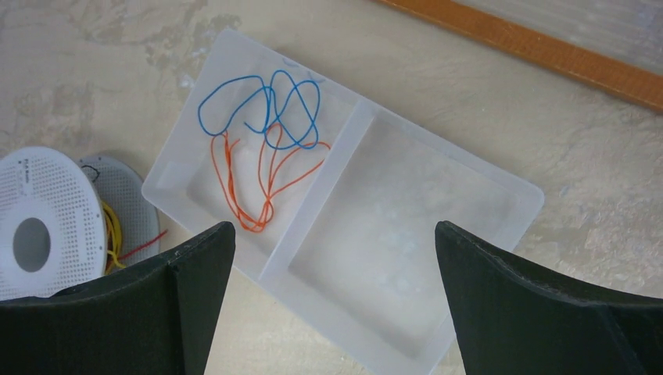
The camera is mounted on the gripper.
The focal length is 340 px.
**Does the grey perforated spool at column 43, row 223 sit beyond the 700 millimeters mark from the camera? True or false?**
false

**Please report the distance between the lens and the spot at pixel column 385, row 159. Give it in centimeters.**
30.3 centimeters

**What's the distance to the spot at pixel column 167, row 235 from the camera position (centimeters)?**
36.9 centimeters

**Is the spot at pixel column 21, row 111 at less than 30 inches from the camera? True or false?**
true

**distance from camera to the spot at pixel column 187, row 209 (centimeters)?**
33.5 centimeters

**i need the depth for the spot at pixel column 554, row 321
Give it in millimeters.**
68 millimeters

